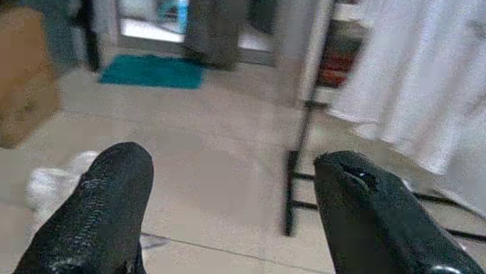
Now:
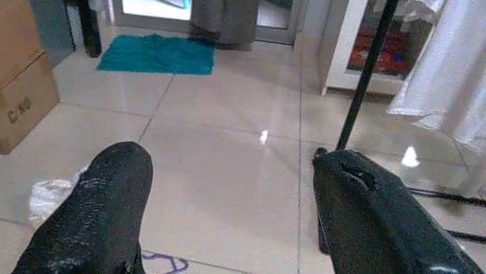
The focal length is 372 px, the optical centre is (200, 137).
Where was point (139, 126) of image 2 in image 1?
[133, 130]
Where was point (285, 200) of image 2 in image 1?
[257, 193]
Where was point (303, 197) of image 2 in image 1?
[273, 191]
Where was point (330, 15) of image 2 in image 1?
[306, 39]
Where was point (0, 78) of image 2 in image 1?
[11, 80]
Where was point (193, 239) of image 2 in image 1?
[172, 222]
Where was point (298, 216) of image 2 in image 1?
[267, 206]
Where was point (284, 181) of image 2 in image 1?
[257, 177]
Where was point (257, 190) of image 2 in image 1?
[232, 184]
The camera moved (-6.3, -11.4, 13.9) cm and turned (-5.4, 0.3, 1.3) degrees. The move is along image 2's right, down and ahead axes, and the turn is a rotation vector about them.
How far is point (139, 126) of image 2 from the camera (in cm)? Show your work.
In image 1: (133, 130)
Lens distortion: small
Corrected for the turn = (133, 130) rotated by (5.4, -0.3, -1.3) degrees = (130, 96)
Disparity in y = 96 - 126 = -30 px
Pixels from centre = 96 - 137 = -41 px
Depth = (focal length × move down - pixels from centre × move ahead) / disparity = (372 × (-11.4) - (-41) × 13.9) / (-30) = (-4240.8 - (-569.9)) / (-30) = -3670.9 / (-30) = 122.4 cm
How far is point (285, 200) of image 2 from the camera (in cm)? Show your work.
In image 1: (257, 193)
Lens distortion: small
Corrected for the turn = (257, 193) rotated by (5.4, -0.3, -1.3) degrees = (255, 156)
Disparity in y = 156 - 200 = -44 px
Pixels from centre = 156 - 137 = 19 px
Depth = (focal length × move down - pixels from centre × move ahead) / disparity = (372 × (-11.4) - 19 × 13.9) / (-44) = (-4240.8 - 264.1) / (-44) = -4504.9 / (-44) = 102.4 cm
